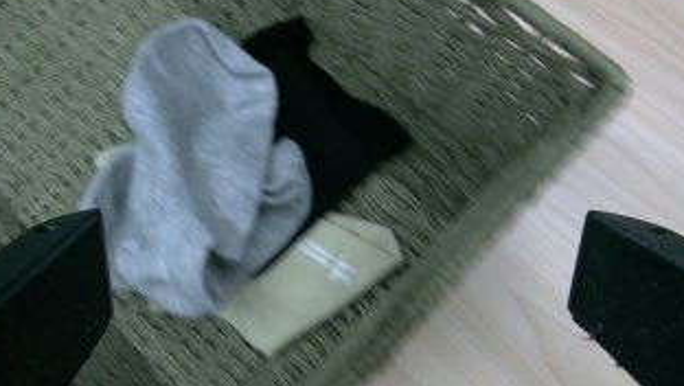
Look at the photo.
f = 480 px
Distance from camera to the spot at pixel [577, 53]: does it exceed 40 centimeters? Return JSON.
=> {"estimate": false}
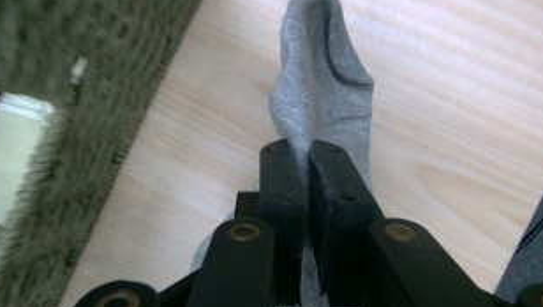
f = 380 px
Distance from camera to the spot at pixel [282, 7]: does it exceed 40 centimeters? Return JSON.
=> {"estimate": false}
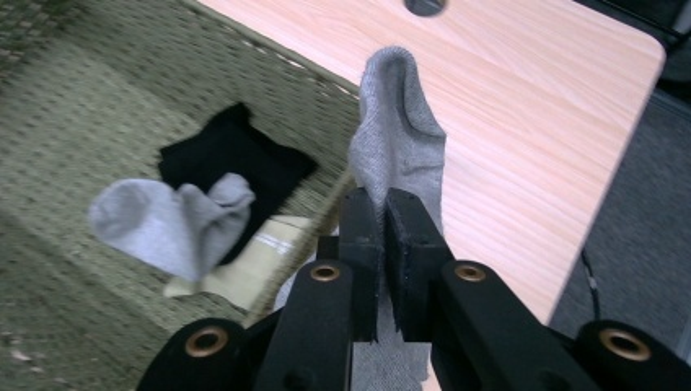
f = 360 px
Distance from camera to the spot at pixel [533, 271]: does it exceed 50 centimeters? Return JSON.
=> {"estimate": false}
